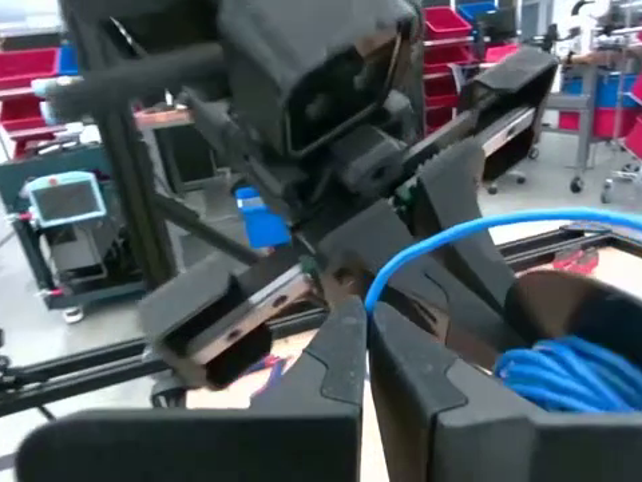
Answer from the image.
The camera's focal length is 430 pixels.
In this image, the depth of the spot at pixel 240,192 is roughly 2.3 meters.
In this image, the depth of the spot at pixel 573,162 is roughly 3.7 meters.
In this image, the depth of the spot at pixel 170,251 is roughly 0.5 meters.
